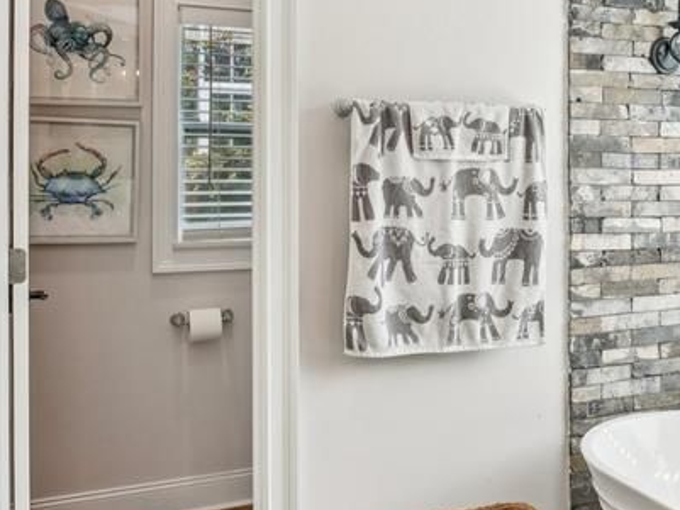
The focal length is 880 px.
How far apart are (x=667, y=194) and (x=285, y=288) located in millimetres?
1341

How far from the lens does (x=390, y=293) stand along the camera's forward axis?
2.51 meters

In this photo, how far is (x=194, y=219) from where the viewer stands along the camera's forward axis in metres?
3.52

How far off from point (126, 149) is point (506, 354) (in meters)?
1.62

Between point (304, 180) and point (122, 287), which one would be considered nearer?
point (304, 180)

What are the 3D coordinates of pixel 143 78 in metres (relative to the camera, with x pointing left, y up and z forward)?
(0.73, 0.67, 3.39)

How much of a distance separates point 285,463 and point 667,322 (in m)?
1.35

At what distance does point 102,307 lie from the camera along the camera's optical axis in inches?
135

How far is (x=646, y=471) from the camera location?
8.61ft

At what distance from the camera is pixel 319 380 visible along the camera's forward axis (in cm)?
256

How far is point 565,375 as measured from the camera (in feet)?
9.29

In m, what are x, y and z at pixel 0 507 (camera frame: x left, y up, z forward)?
(0.80, -0.60, 2.34)

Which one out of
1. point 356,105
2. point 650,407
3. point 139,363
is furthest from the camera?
point 139,363

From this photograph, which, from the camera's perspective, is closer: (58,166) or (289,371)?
(289,371)

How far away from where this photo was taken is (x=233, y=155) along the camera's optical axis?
356 centimetres

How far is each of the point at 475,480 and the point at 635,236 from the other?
0.93 meters

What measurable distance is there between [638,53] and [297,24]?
3.83 feet

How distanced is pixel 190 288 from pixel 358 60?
4.56ft

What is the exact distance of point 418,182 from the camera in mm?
2501

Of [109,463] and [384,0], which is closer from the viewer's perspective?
[384,0]

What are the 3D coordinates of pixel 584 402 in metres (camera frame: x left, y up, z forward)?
(-0.80, -0.48, 2.85)

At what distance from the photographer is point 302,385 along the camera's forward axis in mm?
2539

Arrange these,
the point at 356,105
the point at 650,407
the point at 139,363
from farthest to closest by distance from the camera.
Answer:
the point at 139,363 → the point at 650,407 → the point at 356,105
